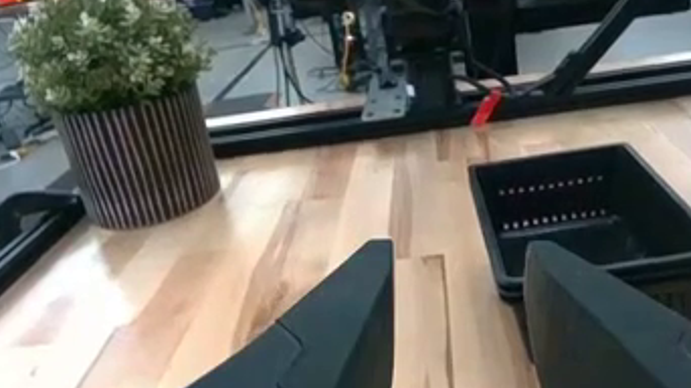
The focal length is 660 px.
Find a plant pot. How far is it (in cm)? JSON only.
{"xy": [138, 146], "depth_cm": 54.9}
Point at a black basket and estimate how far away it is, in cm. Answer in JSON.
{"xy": [582, 199], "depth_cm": 44.9}
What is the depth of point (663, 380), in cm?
6.2
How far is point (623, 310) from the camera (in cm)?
7.8
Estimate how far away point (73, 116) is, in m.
0.545
